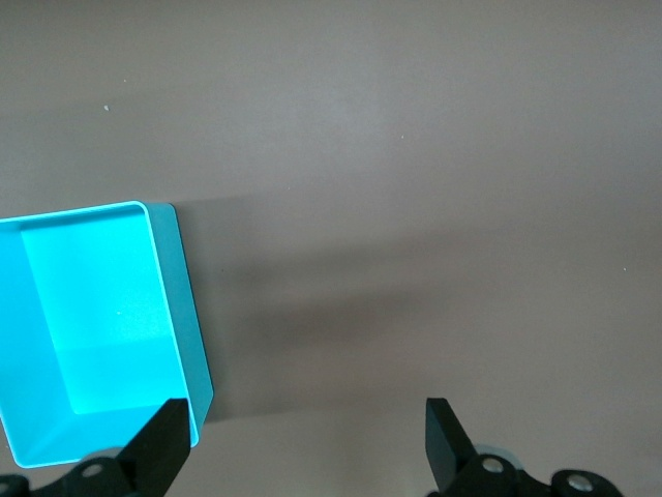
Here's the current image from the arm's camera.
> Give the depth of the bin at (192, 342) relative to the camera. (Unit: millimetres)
547 millimetres
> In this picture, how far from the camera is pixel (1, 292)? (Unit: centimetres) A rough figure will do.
51 centimetres
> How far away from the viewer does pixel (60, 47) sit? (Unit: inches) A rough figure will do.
20 inches
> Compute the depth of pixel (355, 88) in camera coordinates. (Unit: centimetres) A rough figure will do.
52 centimetres
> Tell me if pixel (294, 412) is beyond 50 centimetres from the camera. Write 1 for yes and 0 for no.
1
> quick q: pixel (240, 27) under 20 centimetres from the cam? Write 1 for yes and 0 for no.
0
